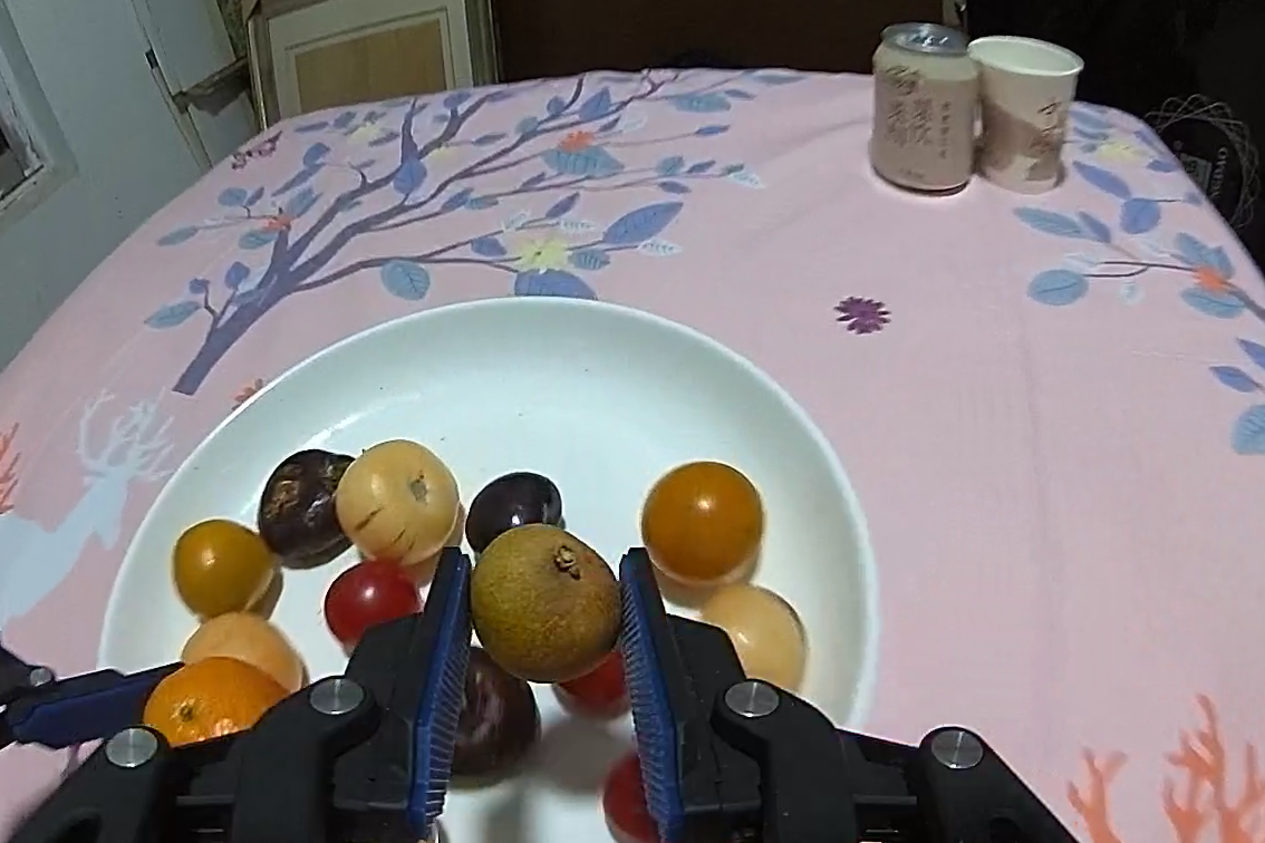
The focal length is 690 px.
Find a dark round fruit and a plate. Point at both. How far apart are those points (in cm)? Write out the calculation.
Dark round fruit: at (520, 498), depth: about 21.6 cm
Plate: at (582, 393), depth: about 27.0 cm
Difference in the image plane: about 4.1 cm
Depth difference = 27.0 - 21.6 = 5.4 cm
Total distance = sqrt(difference in the image plane^2 + depth difference^2) = sqrt(4.1^2 + 5.4^2) = 6.8 cm
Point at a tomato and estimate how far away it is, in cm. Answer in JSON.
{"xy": [372, 593], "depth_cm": 20.0}
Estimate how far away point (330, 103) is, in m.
1.38
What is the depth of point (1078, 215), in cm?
30.6
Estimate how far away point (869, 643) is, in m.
0.16
